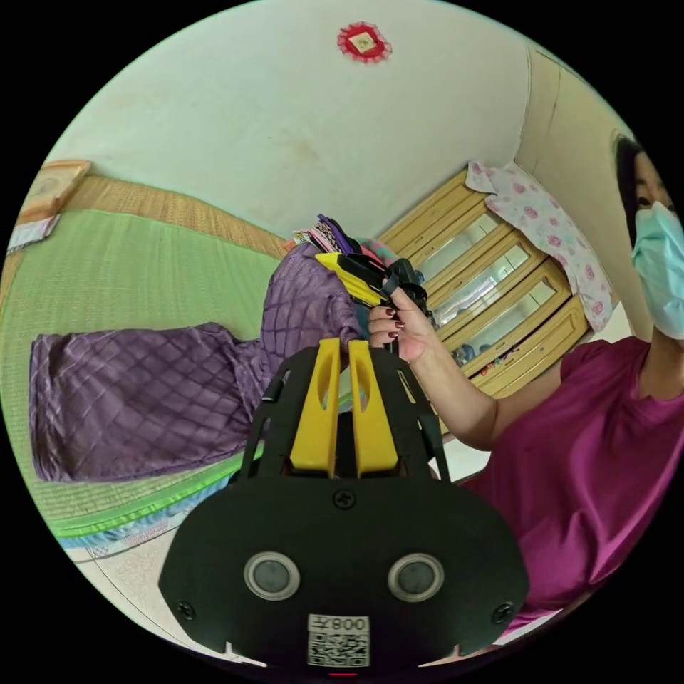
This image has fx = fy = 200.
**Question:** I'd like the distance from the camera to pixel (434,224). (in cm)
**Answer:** 206.3 centimeters

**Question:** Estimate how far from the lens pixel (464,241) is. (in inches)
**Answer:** 80.2 inches

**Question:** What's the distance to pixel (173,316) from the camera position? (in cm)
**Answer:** 52.5 centimeters

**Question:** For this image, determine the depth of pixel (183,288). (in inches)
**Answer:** 23.7 inches

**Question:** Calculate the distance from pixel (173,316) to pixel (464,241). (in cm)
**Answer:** 284.2 centimeters

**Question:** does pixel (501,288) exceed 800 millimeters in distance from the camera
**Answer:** yes

